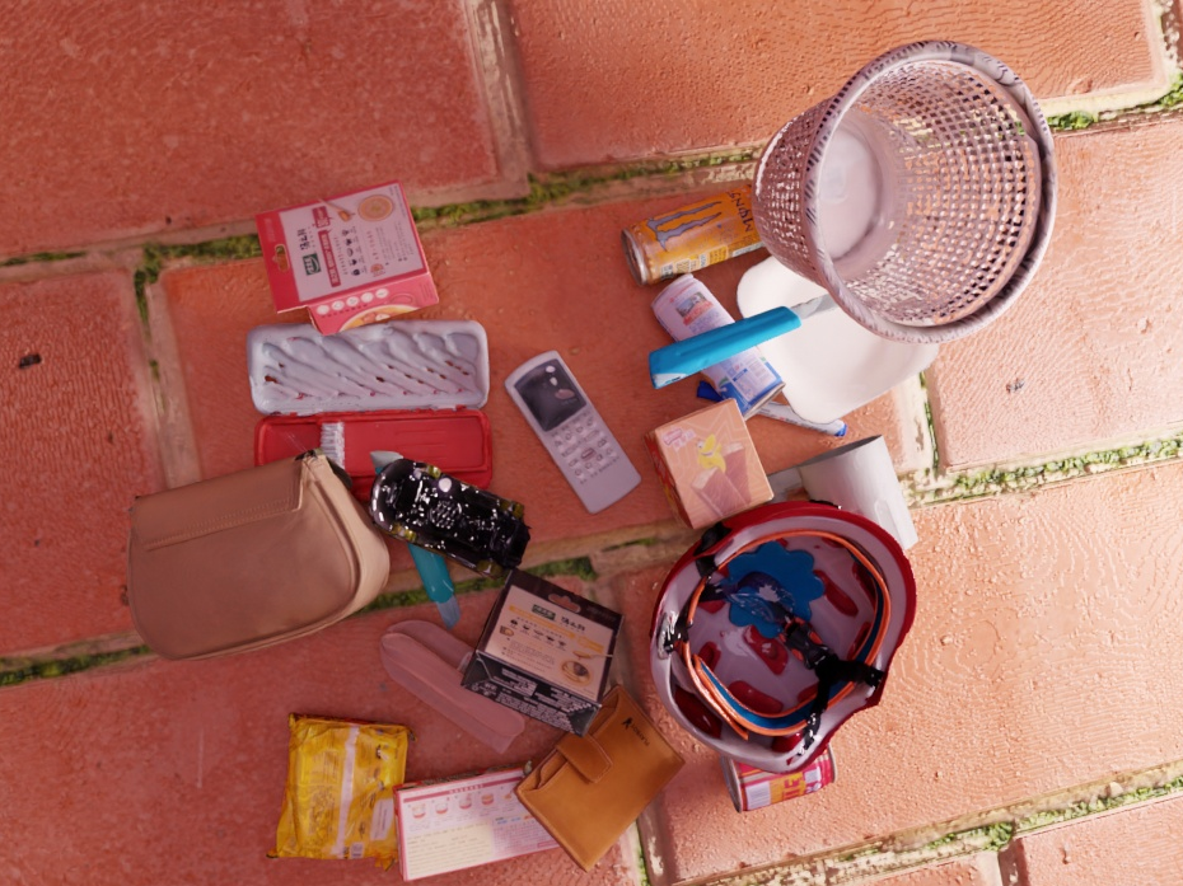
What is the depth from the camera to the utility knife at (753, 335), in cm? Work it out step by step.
Edge pixels: (649, 373), (830, 296)
Physical size parallel to the image plane ~ 17.1 cm
Apparent size = sqrt((830 - 649)**2 + (373 - 296)**2) = 197 px
Focal length ~ 1170 px
Depth = focal length * physical size / apparent size = 1170 * 17.1 / 197 = 101.6 cm
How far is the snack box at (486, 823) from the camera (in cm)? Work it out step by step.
Edge pixels: (402, 876), (557, 842)
Physical size parallel to the image plane ~ 13.8 cm
Apparent size = sqrt((557 - 402)**2 + (876 - 842)**2) = 159 px
Depth = focal length * physical size / apparent size = 1170 * 13.8 / 159 = 101.5 cm
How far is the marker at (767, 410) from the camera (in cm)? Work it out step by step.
Edge pixels: (697, 387), (847, 431)
Physical size parallel to the image plane ~ 14.6 cm
Apparent size = sqrt((847 - 697)**2 + (431 - 387)**2) = 156 px
Depth = focal length * physical size / apparent size = 1170 * 14.6 / 156 = 109.5 cm
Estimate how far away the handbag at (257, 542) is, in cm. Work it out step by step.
Edge pixels: (129, 607), (383, 537)
Physical size parallel to the image plane ~ 21.7 cm
Apparent size = sqrt((383 - 129)**2 + (607 - 537)**2) = 263 px
Depth = focal length * physical size / apparent size = 1170 * 21.7 / 263 = 96.5 cm
